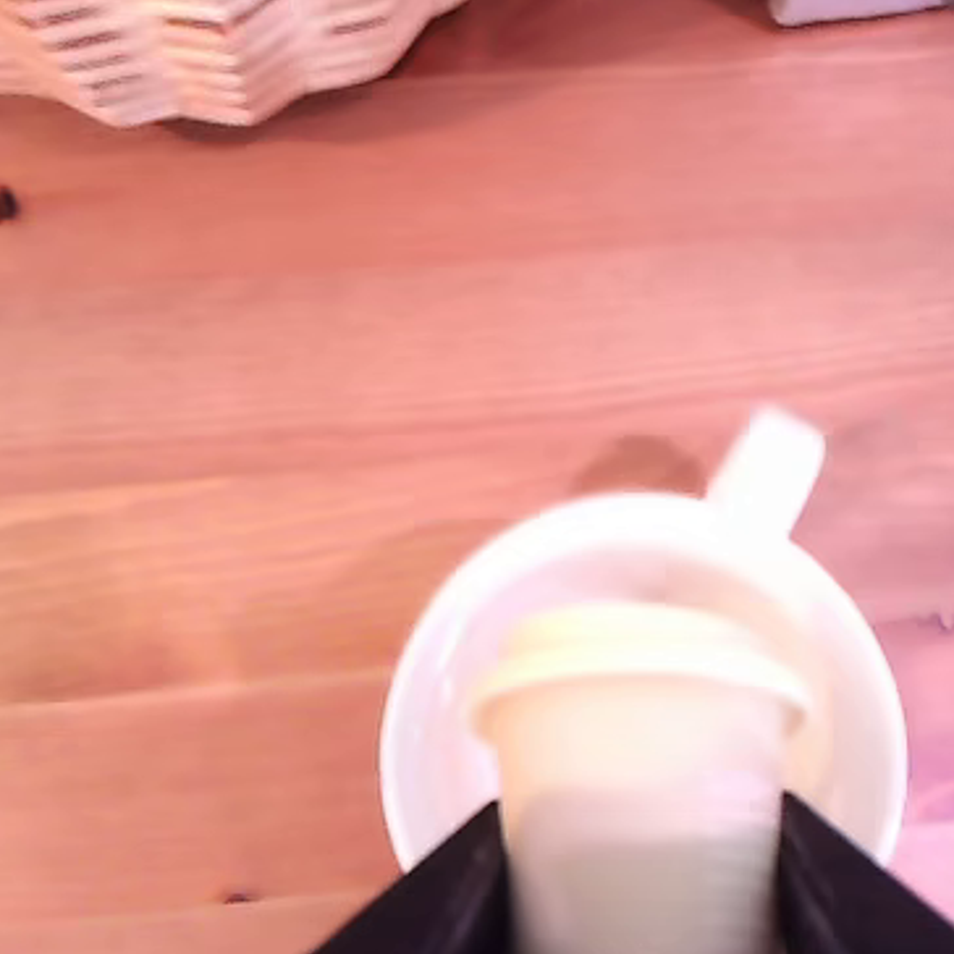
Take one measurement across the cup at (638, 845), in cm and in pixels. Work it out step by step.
Real size ~ 2.5 cm
Edges: (507, 845), (774, 845)
Apparent size = 774 - 507 = 267 px
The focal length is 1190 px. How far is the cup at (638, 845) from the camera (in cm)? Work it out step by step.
Depth = focal length * real size / apparent size = 1190 * 2.5 / 267 = 11.1 cm
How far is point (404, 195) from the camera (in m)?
0.284
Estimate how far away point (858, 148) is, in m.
0.289
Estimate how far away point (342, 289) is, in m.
0.280
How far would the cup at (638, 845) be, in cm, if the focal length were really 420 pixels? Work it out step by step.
Depth = focal length * real size / apparent size = 420 * 2.5 / 267 = 3.9 cm
